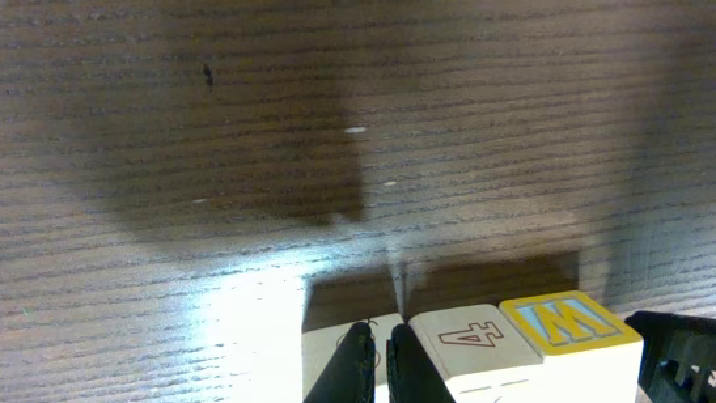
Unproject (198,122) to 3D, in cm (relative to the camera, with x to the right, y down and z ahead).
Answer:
(-3.9, -2.0, 10.7)

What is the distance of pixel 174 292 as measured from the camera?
11.8cm

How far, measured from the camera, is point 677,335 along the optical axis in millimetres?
111

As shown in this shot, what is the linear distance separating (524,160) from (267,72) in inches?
2.96

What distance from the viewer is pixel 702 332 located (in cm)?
10.5

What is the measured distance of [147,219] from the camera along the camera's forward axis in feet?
0.367

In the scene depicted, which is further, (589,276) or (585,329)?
(589,276)

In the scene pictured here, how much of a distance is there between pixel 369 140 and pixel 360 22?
30 mm

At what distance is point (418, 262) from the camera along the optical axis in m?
0.126

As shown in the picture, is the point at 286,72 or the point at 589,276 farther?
the point at 589,276

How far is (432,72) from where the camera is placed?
0.111 metres

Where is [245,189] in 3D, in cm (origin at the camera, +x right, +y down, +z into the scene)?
(-2.9, -0.3, 11.3)

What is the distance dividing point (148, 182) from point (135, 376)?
57 millimetres

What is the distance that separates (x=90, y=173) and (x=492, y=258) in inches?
4.40

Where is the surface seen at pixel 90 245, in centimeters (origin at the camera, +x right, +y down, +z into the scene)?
(-6.8, 1.1, 11.2)

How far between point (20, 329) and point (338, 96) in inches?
4.04

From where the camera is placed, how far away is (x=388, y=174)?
11.7 centimetres

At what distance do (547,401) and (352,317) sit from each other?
2.25 inches

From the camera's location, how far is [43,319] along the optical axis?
11.5 centimetres

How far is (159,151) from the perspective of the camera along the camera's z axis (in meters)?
0.108
